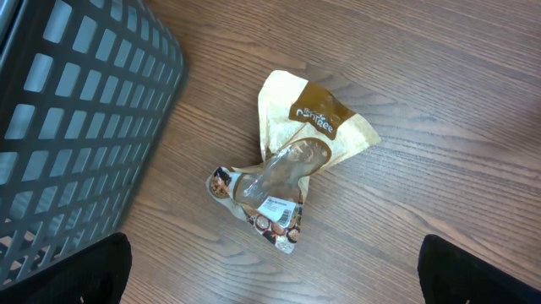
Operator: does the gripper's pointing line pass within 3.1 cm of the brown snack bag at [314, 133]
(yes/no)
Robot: no
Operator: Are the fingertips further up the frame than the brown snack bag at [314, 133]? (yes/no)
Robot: No.
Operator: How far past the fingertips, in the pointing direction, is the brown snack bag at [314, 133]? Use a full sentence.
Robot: The forward offset of the brown snack bag at [314, 133] from the gripper's fingertips along the gripper's pointing direction is 233 mm.
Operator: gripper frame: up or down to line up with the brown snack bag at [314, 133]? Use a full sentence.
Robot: In gripper coordinates, pointing straight at the brown snack bag at [314, 133] requires the gripper to move down.
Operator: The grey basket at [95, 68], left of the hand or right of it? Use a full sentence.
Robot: To grasp the grey basket at [95, 68], the jaws have to slide left.
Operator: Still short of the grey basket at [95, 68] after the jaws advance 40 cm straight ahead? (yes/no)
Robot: no
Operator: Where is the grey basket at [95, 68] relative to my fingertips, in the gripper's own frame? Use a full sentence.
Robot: The hand-frame displacement from the fingertips to the grey basket at [95, 68] is 154 mm left, 34 mm up and 174 mm forward.
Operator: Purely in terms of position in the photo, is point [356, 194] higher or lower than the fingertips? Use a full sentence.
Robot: In the photo, point [356, 194] appears higher than the fingertips.
